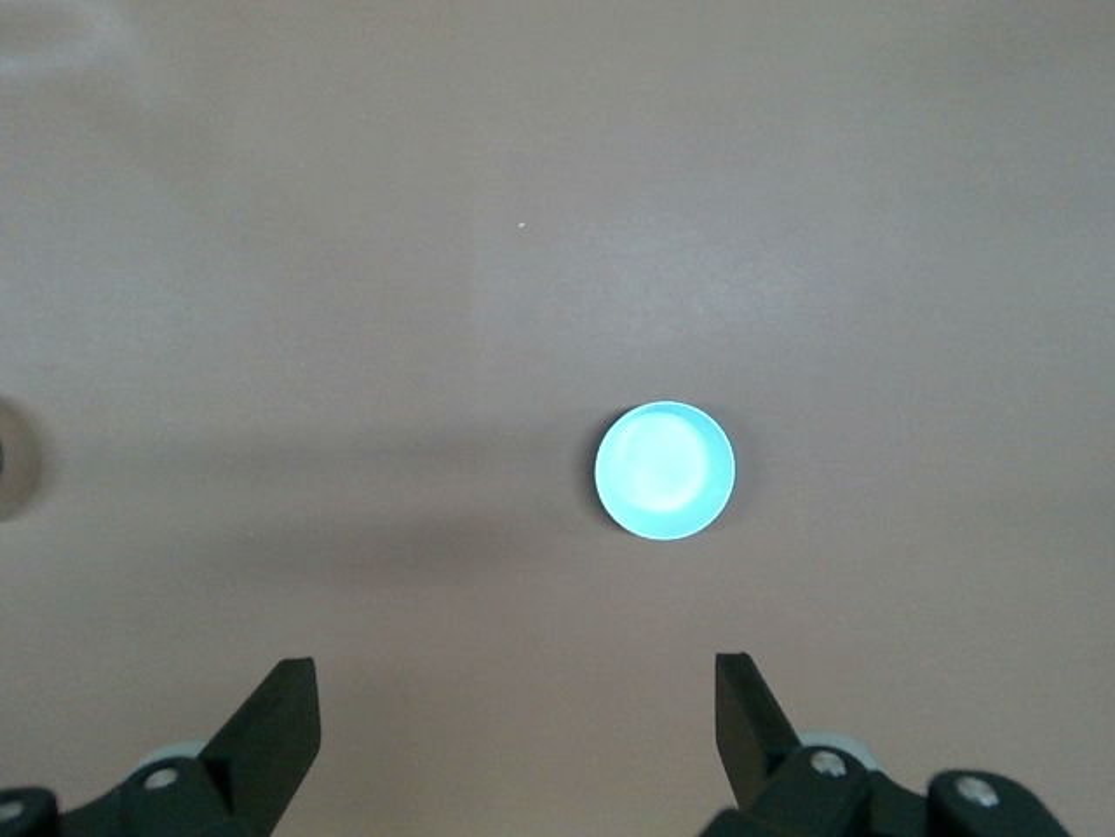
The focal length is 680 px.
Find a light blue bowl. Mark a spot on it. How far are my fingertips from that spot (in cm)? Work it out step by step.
Where the fingertips would meet: at (517, 666), depth ≈ 16.4 cm
Light blue bowl: at (664, 457), depth ≈ 60.9 cm
Forward = object depth − fingertip depth = 60.9 − 16.4 = 44.5 cm
Right of the fingertips ≈ 10.3 cm
Down from the fingertips ≈ -2.7 cm
Distance = √(forward² + right² + down²) = √(44.5² + 10.3² + (-2.7)²) = 45.8 cm
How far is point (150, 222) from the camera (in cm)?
59.7
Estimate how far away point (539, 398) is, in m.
0.61
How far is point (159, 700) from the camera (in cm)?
64.1
